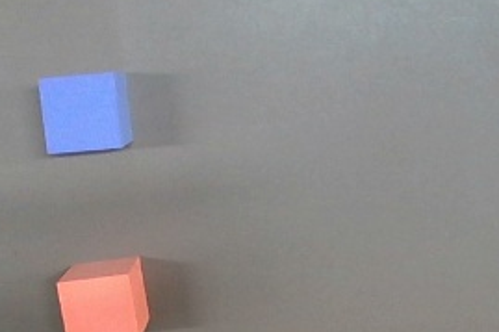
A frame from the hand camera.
1. Can I get the width of the blue block near 86,106, in inches? Roughly is fine.
3 inches
2. Camera-to-orange block near 102,292 range, in inches? Roughly is fine.
24 inches
3. Straight-line distance, the blue block near 86,106 to the orange block near 102,292, in inches? Roughly is fine.
6 inches
